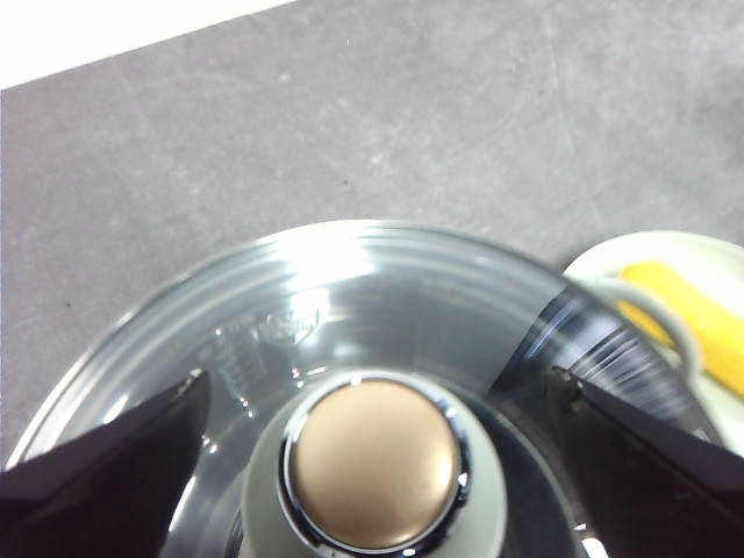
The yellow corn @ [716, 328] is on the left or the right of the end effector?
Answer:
Right
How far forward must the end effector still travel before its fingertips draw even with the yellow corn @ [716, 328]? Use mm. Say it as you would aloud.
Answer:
One hundred seventy-nine millimetres
